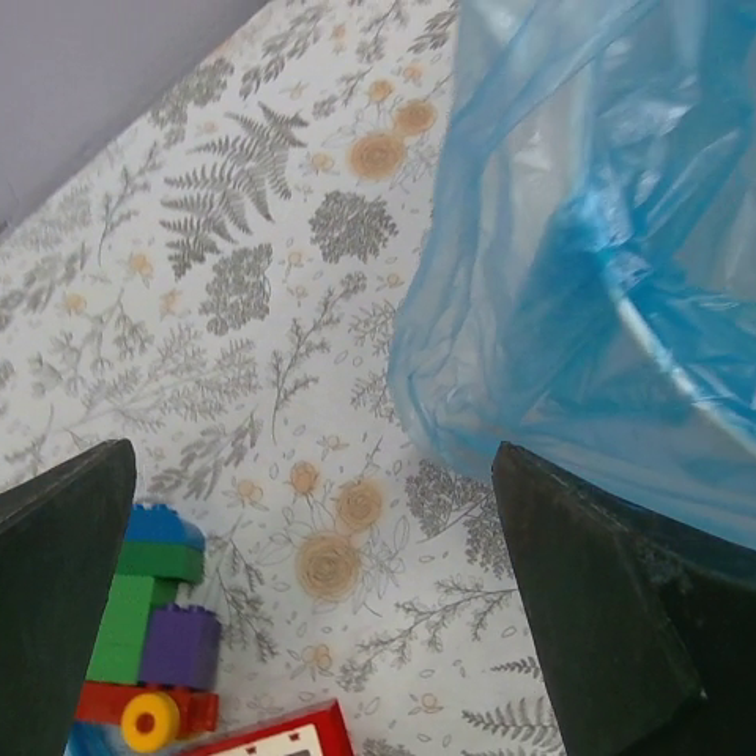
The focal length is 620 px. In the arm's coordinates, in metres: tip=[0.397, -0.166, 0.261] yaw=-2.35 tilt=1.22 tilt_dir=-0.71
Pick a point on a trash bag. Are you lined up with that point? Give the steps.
Trash bag: at (596, 200)
Going straight down, the gripper lands at: (396, 541)
Error right in the picture ≈ 0.070 m
Error up in the picture ≈ 0.058 m
Picture right, in the arm's axes = (cos(yaw), sin(yaw)) = (cos(-2.35), sin(-2.35)) = (-0.703, -0.711)
Picture up, in the arm's axes = (-sin(yaw), cos(yaw)) = (0.711, -0.703)
Move = error right · picture right + error up · picture up = 0.070 · (-0.703, -0.711) + 0.058 · (0.711, -0.703) = (-0.008, -0.091) m
Goal = tip + move = (0.397, -0.166) + (-0.008, -0.091) = (0.389, -0.257) m
Length of the move = √((-0.008)² + (-0.091)²) = 0.091 m
Lined up (within 0.02 m)? 0.091 ≥ 0.02, so no
